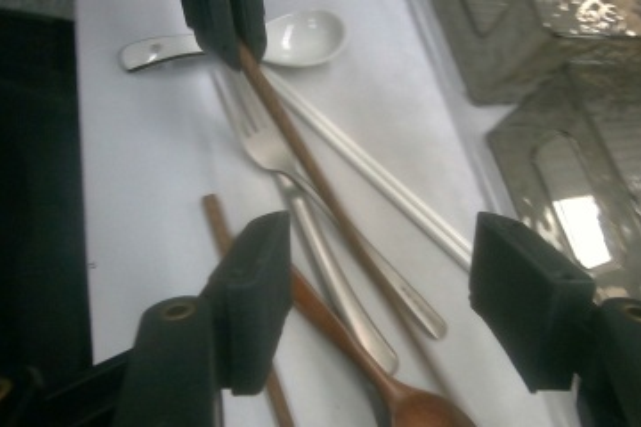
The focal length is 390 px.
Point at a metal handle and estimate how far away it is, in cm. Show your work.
Location: (351, 310)
Edge pixels: (276, 175), (389, 371)
Apparent size = √((389 − 276)² + (371 − 175)²) = 226 px
Actual size ≈ 12.3 cm
Depth = focal length × actual size / apparent size = 390 × 12.3 / 226 = 21.2 cm
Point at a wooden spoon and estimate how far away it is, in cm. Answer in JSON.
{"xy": [419, 410], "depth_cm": 19.2}
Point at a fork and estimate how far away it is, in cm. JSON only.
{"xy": [257, 132], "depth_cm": 22.0}
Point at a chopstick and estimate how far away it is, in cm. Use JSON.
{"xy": [275, 388], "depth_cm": 18.5}
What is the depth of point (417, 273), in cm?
23.4
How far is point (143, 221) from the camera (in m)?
0.193
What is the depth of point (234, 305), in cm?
6.7
